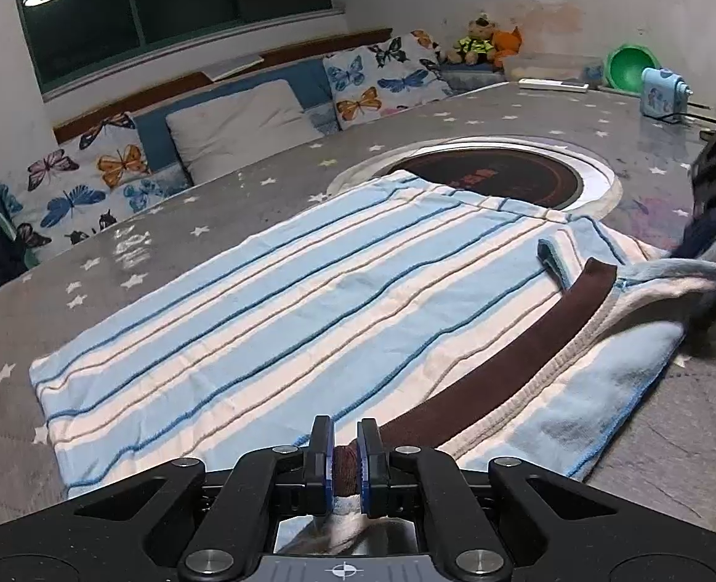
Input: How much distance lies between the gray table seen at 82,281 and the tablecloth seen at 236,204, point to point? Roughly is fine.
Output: Straight line: 0.20 meters.
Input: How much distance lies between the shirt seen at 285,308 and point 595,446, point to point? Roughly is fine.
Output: Straight line: 0.21 meters.
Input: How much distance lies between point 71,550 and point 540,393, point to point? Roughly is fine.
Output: Straight line: 0.18 meters.
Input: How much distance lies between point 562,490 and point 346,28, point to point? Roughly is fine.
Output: Straight line: 3.25 meters.
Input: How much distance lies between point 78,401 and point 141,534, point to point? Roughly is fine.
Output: Straight line: 0.24 meters.
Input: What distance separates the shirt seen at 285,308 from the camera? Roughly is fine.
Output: 0.30 meters or so.
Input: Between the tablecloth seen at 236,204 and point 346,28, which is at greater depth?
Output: I think point 346,28.
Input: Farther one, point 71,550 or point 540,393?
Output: Point 540,393 sits farther back.
